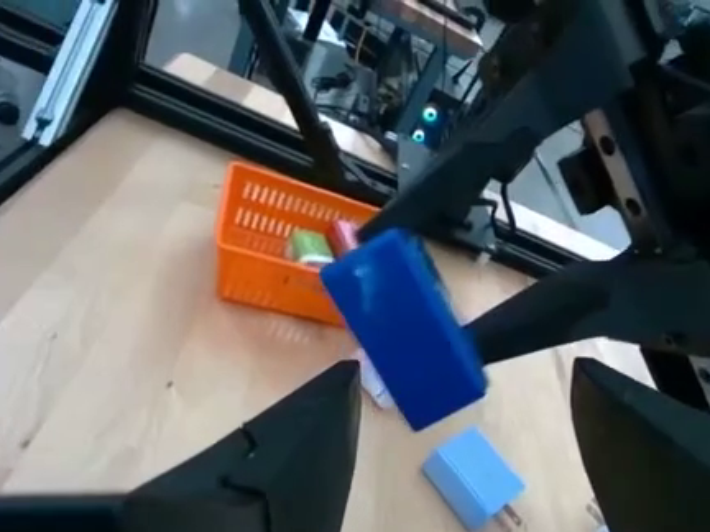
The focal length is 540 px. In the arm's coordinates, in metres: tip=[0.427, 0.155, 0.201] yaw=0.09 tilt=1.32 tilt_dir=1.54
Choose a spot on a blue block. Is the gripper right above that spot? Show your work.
Blue block: at (382, 284)
Going straight down, the gripper lands at: (473, 382)
Offset right in the image ≈ -0.026 m
Offset up in the image ≈ -0.001 m
Image right, in the arm's axes = (cos(yaw), sin(yaw)) = (cos(0.09), sin(0.09)) = (0.996, 0.090)
Image up, in the arm's axes = (-sin(yaw), cos(yaw)) = (-0.090, 0.996)
Move = offset right * image right + offset up * image up = -0.026 * (0.996, 0.090) + (-0.001) * (-0.090, 0.996) = (-0.026, -0.003) m
Target = tip + move = (0.427, 0.155) + (-0.026, -0.003) = (0.401, 0.152) m
Length of the move = sqrt((-0.026)^2 + (-0.003)^2) = 0.026 m
Lined up (within 0.02 m)? 0.026 >= 0.02, so no
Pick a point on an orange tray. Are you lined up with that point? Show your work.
Orange tray: at (272, 206)
Going straight down, the gripper lands at: (473, 382)
Offset right in the image ≈ -0.069 m
Offset up in the image ≈ 0.332 m
Image right, in the arm's axes = (cos(yaw), sin(yaw)) = (cos(0.09), sin(0.09)) = (0.996, 0.090)
Image up, in the arm's axes = (-sin(yaw), cos(yaw)) = (-0.090, 0.996)
Move = offset right * image right + offset up * image up = -0.069 * (0.996, 0.090) + 0.332 * (-0.090, 0.996) = (-0.099, 0.324) m
Target = tip + move = (0.427, 0.155) + (-0.099, 0.324) = (0.328, 0.479) m
Length of the move = sqrt((-0.099)^2 + 0.324^2) = 0.339 m
Lined up (within 0.02 m)? 0.339 >= 0.02, so no
